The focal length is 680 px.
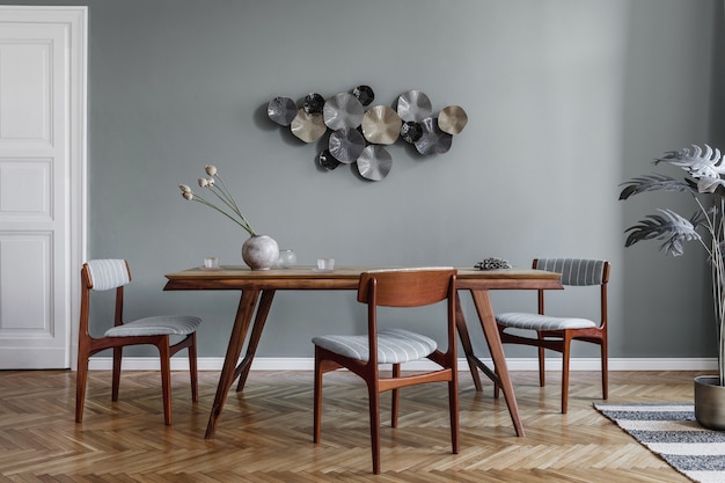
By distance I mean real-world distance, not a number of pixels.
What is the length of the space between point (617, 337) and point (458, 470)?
2.47m

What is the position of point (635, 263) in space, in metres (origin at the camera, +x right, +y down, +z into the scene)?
(1.84, 0.15, 4.59)

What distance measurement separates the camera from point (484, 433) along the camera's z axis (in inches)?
120

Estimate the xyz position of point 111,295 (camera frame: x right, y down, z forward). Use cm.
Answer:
(-166, 36, 452)

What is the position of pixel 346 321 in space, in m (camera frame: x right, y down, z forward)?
(-0.10, 0.53, 4.55)

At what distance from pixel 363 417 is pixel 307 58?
245 cm

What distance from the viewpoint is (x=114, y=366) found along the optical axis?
3.62 m

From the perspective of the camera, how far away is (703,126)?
4.59 meters

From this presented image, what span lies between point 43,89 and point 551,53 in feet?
11.1

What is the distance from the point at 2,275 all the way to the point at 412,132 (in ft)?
9.39

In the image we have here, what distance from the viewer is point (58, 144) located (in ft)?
14.7

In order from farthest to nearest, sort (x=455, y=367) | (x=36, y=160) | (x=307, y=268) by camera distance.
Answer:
(x=36, y=160)
(x=307, y=268)
(x=455, y=367)

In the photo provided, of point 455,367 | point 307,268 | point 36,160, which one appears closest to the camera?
point 455,367

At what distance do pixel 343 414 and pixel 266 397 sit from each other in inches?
22.6

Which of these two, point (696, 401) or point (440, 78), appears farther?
point (440, 78)

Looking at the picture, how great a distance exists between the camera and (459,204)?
180 inches

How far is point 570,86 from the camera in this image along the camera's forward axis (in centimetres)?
458

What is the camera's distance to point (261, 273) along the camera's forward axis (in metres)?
2.98

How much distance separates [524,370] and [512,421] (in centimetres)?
147

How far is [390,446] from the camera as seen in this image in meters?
2.85

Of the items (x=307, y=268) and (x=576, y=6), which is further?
(x=576, y=6)

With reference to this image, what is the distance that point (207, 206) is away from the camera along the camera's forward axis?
4477 millimetres
